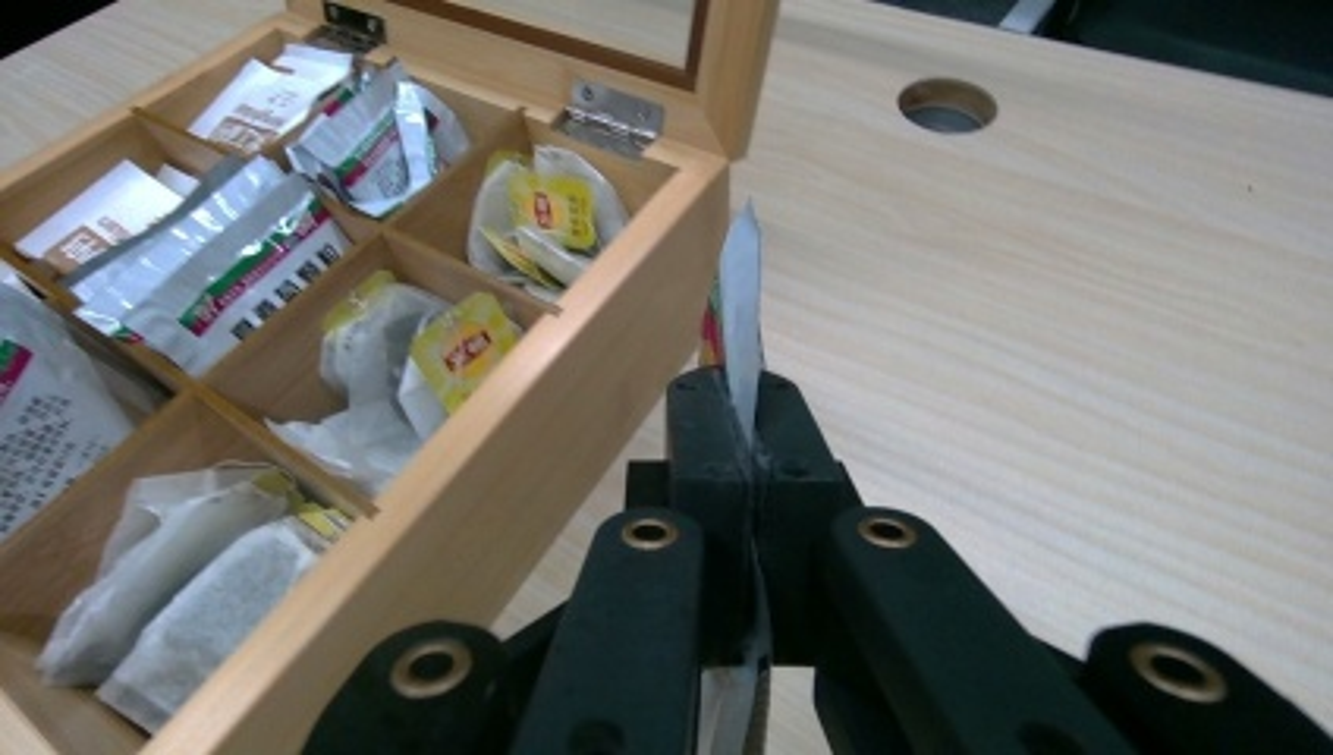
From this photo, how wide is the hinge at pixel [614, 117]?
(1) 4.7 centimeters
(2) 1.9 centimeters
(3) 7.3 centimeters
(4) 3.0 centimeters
2
